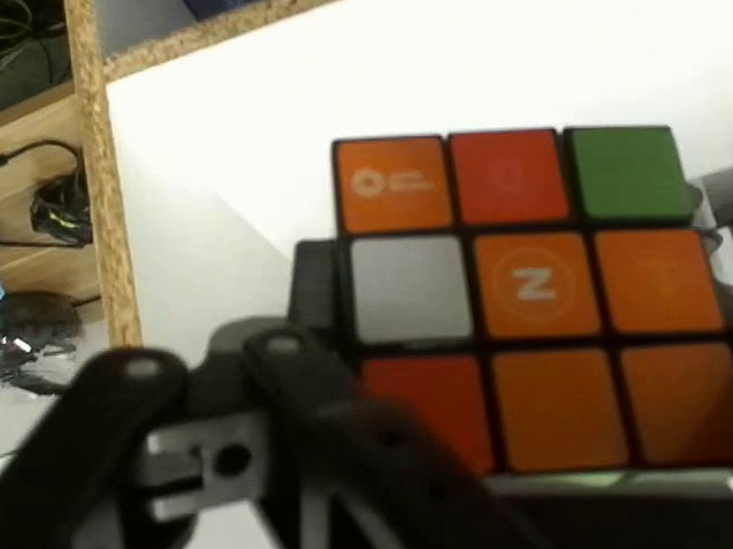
Camera-to-point (586,305) range? A rough figure will do. Write numbers in words.
thirteen centimetres
Is the distance from the camera to point (494,177) smaller than the distance from the camera to point (637,535)?
nope
What's the range from the camera to point (498,258)? A rough figure will do. Write numbers in words.
fourteen centimetres
How much further away from here is point (576,374) than point (83,515)? A rough figure will do. Write numbers in words.
four centimetres
Work out how far point (179,324) is from the camera's viewpoint. A rough figure will do. Write numbers in words.
twenty-nine centimetres
